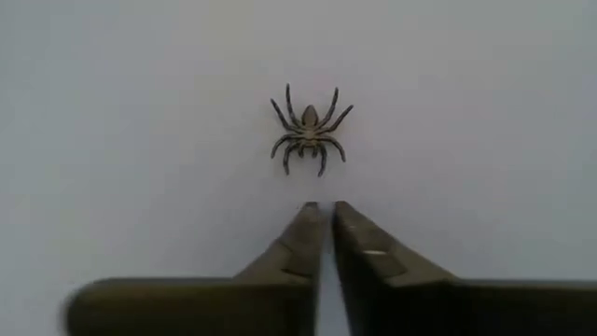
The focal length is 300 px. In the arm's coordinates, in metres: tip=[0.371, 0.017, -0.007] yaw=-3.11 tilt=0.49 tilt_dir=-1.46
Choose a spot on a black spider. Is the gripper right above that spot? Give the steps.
Black spider: pixel (310, 140)
Spot straight below the gripper: (326, 217)
Gap right in the picture ≈ -0.006 m
Gap up in the picture ≈ 0.027 m
Picture right, in the arm's axes = (cos(yaw), sin(yaw)) = (cos(-3.11), sin(-3.11)) = (-1.000, -0.032)
Picture up, in the arm's axes = (-sin(yaw), cos(yaw)) = (0.032, -1.000)
Move = gap right × picture right + gap up × picture up = -0.006 × (-1.000, -0.032) + 0.027 × (0.032, -1.000) = (0.007, -0.027) m
Goal = tip + move = (0.371, 0.017) + (0.007, -0.027) = (0.378, -0.010) m
Length of the move = √(0.007² + (-0.027)²) = 0.028 m
Lined up (within 0.02 m)? 0.028 ≥ 0.02, so no
